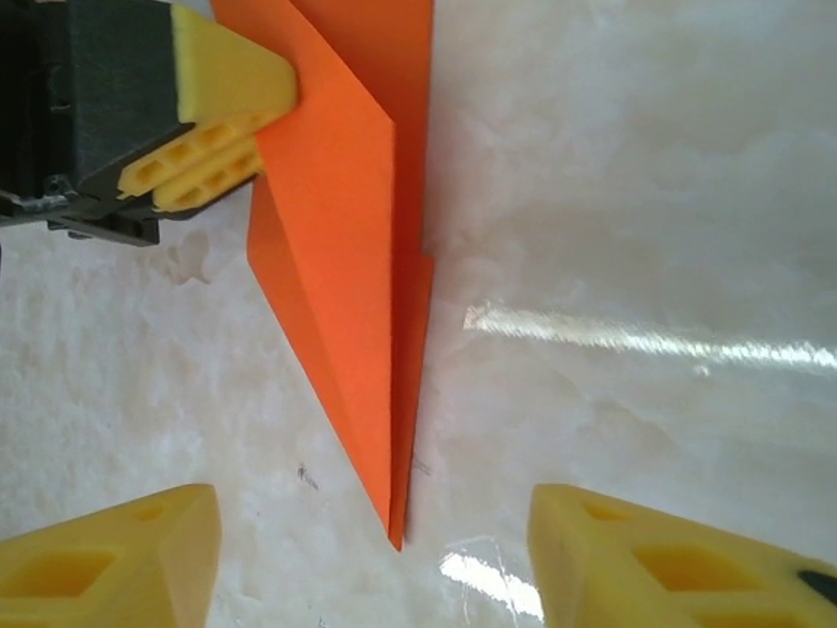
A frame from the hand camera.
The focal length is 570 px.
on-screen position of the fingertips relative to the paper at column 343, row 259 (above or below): below
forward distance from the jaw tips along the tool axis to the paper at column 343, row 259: 9 cm
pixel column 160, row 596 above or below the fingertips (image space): below
